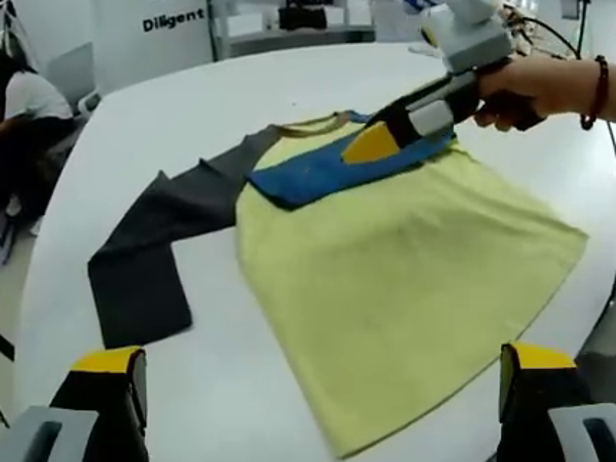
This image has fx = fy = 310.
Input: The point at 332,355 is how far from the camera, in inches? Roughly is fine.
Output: approx. 8 inches
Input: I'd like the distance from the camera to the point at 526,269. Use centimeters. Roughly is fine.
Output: approx. 25 centimeters
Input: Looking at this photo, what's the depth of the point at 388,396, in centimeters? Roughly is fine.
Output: approx. 18 centimeters
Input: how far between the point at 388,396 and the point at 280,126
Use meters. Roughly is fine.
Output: approx. 0.40 meters
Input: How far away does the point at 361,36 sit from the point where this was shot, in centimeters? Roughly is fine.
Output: approx. 237 centimeters
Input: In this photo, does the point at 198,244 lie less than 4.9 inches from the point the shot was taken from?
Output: no
